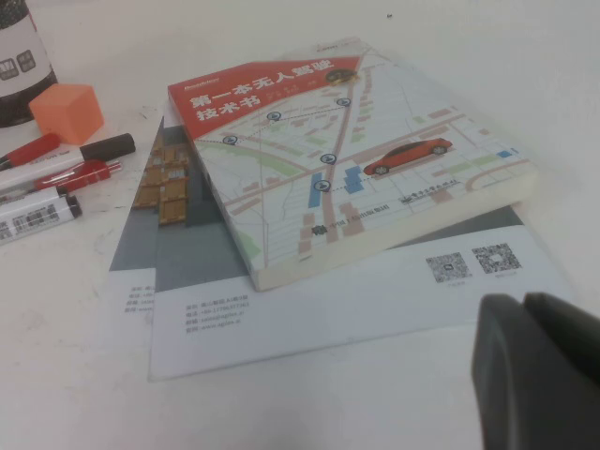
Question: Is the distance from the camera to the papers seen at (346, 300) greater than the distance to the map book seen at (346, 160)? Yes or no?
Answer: No.

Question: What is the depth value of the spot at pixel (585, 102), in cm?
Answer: Around 41.4 centimetres.

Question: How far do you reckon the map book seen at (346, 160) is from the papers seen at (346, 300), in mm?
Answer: Around 101 millimetres.

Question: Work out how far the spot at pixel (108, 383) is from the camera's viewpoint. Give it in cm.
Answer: Around 27.3 centimetres.

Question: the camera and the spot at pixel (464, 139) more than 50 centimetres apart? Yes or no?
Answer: No.

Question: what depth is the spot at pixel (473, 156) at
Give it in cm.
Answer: Around 34.3 centimetres.

